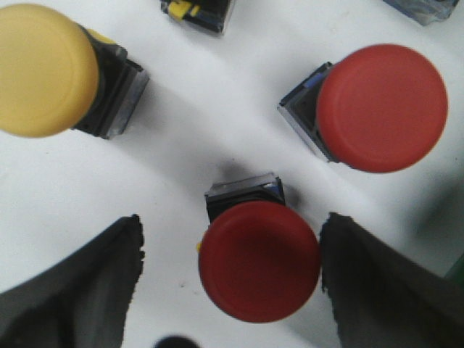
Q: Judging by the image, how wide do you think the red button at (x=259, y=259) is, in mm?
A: 37
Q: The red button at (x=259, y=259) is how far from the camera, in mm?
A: 108
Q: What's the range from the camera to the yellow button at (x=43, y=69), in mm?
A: 101
